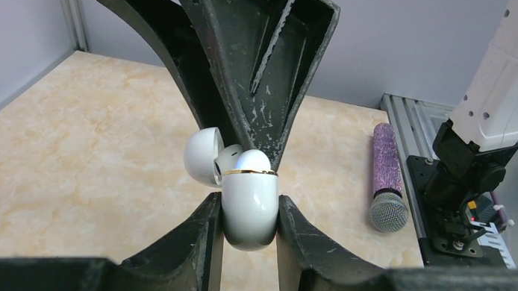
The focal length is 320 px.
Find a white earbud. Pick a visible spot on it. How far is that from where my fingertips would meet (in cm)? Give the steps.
Where the fingertips would meet: at (248, 204), depth ≈ 14.9 cm
White earbud: at (226, 167), depth ≈ 12.9 cm
Forward = object depth - fingertip depth = 12.9 - 14.9 = -2.0 cm
Right of the fingertips ≈ -0.9 cm
Down from the fingertips ≈ -1.7 cm
Straight-line distance = sqrt(forward^2 + right^2 + down^2) = sqrt((-2.0)^2 + (-0.9)^2 + (-1.7)^2) = 2.8 cm
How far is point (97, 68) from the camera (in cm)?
68.5
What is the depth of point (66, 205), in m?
0.43
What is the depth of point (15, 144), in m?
0.50
